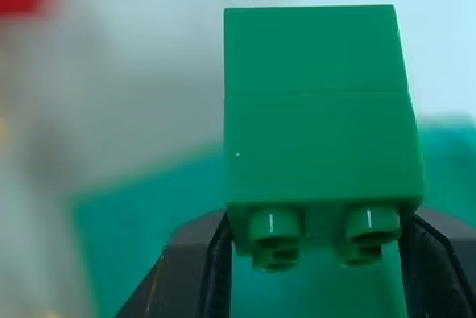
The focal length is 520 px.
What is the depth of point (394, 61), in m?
0.099
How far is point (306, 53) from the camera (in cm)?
9.9
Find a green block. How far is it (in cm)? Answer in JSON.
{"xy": [321, 122], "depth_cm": 9.2}
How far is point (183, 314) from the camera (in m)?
0.065
